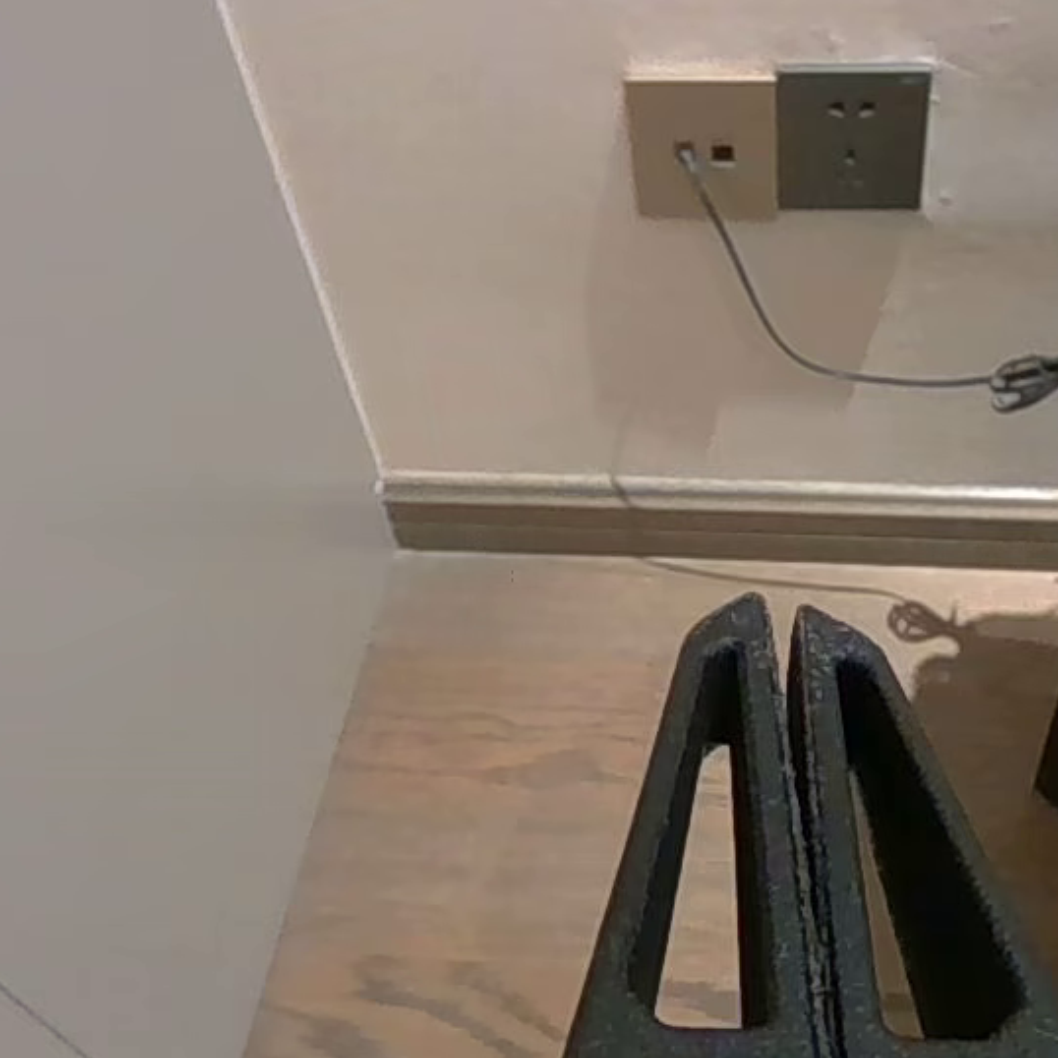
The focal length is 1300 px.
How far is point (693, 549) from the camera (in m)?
1.01
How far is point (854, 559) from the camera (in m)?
1.00
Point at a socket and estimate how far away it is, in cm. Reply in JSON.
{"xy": [854, 105], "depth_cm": 71.0}
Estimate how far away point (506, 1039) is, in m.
0.79
